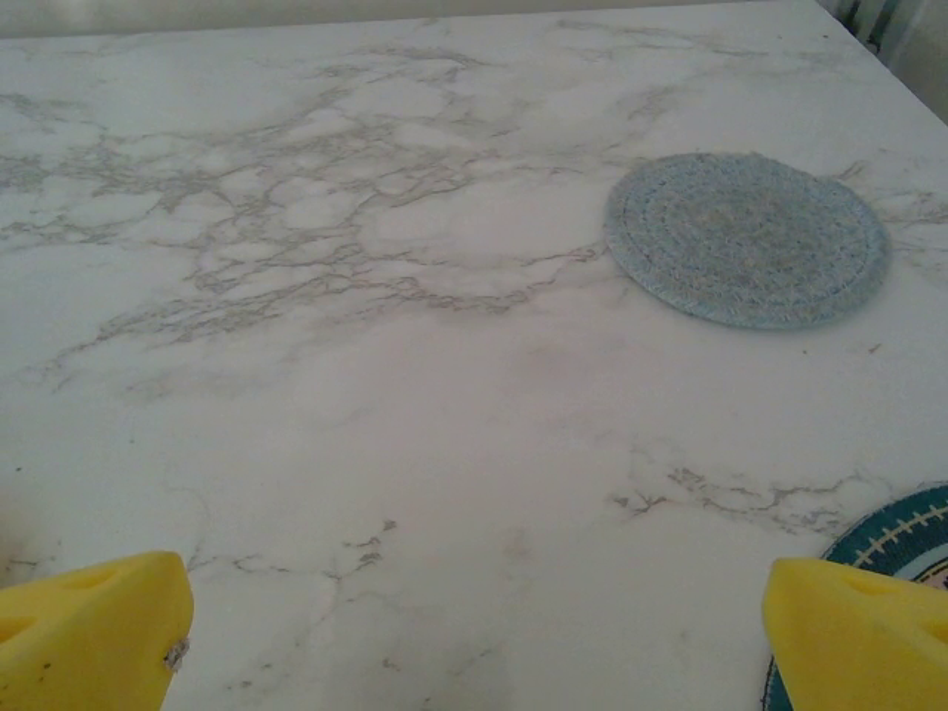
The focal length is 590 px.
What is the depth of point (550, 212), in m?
0.249
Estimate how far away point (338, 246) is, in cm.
23.8
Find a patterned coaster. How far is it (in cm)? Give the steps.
Position in the image: (742, 240)
Edges: (608, 241), (888, 241)
Size in the image = 888 - 608 = 280 px
Physical size ≈ 11.1 cm
Distance = focal length × physical size / size in the image = 590 × 11.1 / 280 = 23.4 cm
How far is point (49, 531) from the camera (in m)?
0.166
